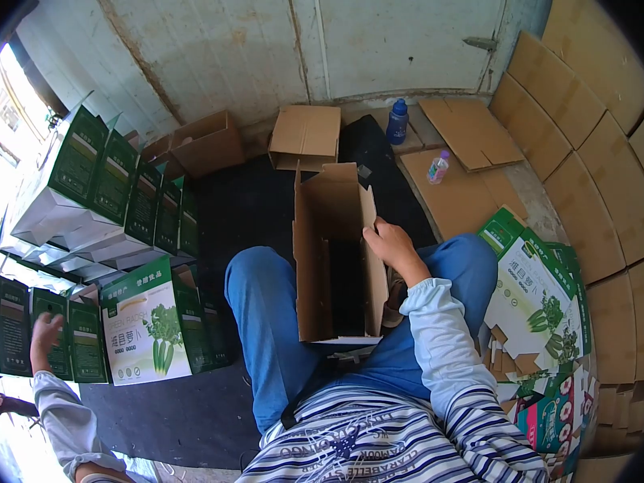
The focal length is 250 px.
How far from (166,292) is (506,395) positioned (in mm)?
1138

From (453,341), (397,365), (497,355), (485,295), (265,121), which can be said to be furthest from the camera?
(265,121)

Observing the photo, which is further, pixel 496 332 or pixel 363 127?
pixel 363 127

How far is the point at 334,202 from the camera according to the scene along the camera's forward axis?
61.6cm

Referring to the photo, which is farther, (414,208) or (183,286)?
(414,208)

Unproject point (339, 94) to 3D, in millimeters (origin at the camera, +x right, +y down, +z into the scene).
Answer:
(75, -619, 908)

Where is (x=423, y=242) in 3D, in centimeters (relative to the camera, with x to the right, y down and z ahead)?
(37.0, 0.0, 85.0)

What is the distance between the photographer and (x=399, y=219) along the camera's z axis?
90.0 centimetres

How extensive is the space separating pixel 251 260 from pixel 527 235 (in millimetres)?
935

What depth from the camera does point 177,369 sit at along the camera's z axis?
0.48 m

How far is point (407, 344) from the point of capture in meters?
0.42

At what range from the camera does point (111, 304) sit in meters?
0.55

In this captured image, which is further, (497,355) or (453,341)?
(497,355)

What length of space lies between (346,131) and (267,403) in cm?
100.8

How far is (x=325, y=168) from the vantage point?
19.01 inches

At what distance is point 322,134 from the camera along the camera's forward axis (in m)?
0.87

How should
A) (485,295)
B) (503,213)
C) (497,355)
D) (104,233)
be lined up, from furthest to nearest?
1. (503,213)
2. (497,355)
3. (104,233)
4. (485,295)

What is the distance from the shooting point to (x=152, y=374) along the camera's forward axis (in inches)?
18.65

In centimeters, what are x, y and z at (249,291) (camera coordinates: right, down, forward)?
(-11.9, 8.3, 39.3)

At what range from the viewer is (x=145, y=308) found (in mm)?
541

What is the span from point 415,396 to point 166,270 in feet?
2.18

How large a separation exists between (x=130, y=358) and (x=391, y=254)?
2.393 ft

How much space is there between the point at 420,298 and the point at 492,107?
4.636ft
